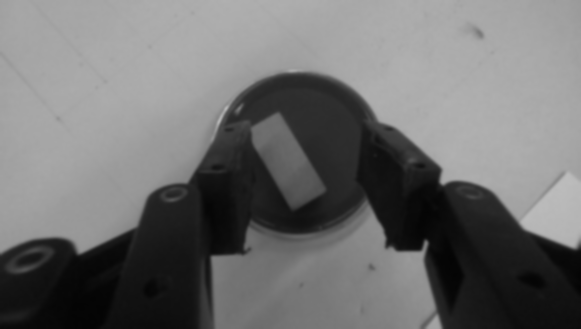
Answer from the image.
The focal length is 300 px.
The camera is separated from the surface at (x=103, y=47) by 6 in.
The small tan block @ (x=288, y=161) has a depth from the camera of 4 in.
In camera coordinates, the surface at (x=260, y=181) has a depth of 5 in.
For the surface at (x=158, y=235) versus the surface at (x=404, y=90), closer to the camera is the surface at (x=158, y=235).
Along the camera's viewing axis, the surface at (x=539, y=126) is 6 in out.
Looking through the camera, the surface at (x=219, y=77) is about 6 in away.
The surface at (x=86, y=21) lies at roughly 6 in from the camera.
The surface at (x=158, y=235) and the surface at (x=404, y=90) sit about 5 in from each other.
